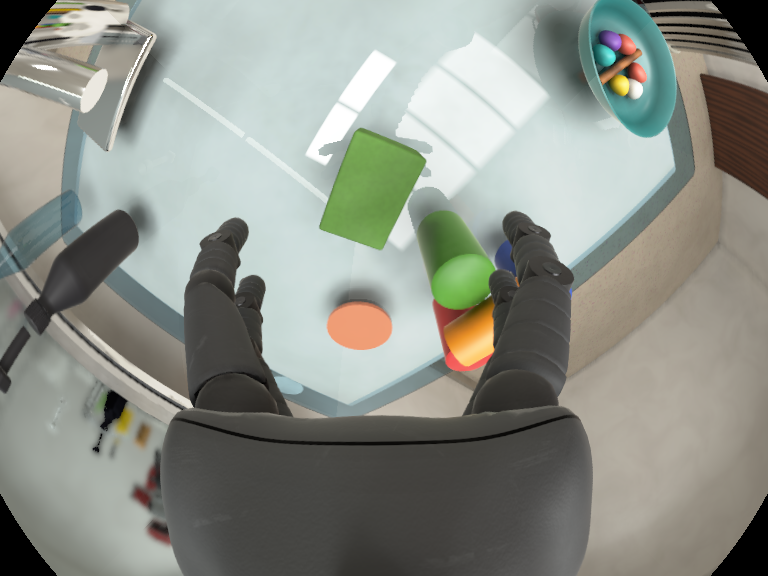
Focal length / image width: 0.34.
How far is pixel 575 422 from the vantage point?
0.103 ft

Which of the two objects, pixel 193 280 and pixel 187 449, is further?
pixel 193 280

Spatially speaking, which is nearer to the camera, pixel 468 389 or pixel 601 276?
pixel 601 276

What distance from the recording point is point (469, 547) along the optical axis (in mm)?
18

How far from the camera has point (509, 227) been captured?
0.114 metres

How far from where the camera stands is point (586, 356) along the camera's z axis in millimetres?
1943

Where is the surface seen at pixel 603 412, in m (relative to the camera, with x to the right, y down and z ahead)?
(2.051, 1.163, 1.646)

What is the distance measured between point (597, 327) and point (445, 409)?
149.7 centimetres

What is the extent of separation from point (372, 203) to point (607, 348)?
9.535ft

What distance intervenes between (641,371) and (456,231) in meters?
2.817

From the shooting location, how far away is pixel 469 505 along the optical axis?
0.89 inches

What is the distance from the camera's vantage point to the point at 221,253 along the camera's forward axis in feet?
0.289

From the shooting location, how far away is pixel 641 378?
58.65 inches

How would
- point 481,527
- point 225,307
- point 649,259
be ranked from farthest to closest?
1. point 649,259
2. point 225,307
3. point 481,527

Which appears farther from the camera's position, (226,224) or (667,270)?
(667,270)

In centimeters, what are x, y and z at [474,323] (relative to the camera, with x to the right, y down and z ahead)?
(7.4, 2.9, 20.6)

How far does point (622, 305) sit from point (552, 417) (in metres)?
2.480

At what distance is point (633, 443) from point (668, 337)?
41.46 inches

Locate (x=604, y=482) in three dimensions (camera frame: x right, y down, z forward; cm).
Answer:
(191.1, 168.6, 123.3)

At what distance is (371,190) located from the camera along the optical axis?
197 mm

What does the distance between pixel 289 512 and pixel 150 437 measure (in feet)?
2.069

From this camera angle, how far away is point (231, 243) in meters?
0.100

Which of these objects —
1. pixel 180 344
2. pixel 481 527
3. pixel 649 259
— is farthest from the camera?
pixel 649 259
